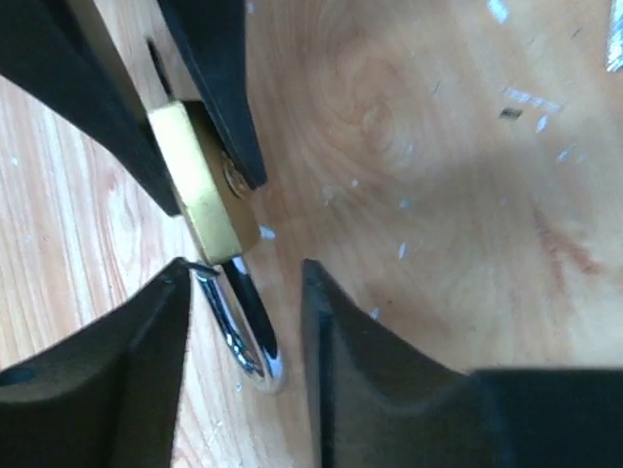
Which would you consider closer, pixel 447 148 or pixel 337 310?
pixel 337 310

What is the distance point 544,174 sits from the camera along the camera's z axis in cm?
16.6

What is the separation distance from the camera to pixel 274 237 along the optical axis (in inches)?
7.06

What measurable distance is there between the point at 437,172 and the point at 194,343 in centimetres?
9.3

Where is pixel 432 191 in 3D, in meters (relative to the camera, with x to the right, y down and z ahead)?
(0.036, -0.013, 0.172)

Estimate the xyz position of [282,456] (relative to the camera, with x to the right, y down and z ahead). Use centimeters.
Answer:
(-0.9, 6.6, 17.4)

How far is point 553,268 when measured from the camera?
164 mm

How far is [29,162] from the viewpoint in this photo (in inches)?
7.81

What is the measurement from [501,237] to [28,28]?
0.13 m

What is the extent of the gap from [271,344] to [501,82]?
0.10 metres

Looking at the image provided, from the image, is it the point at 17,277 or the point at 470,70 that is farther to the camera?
the point at 17,277

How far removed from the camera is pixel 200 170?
0.13 m

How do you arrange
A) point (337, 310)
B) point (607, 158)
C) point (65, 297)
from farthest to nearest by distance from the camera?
point (65, 297) → point (607, 158) → point (337, 310)

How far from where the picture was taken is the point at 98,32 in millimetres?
117

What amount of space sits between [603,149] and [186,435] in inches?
5.93

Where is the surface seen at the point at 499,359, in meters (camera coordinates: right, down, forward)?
(0.052, 0.035, 0.165)

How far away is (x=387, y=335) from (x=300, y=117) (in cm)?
10.2

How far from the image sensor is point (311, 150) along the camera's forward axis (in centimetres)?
17.9

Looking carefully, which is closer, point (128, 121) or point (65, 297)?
point (128, 121)

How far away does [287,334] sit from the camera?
0.579 ft

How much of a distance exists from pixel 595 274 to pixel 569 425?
143 millimetres

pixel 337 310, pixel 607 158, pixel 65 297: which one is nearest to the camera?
pixel 337 310

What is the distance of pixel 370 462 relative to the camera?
0.190 ft
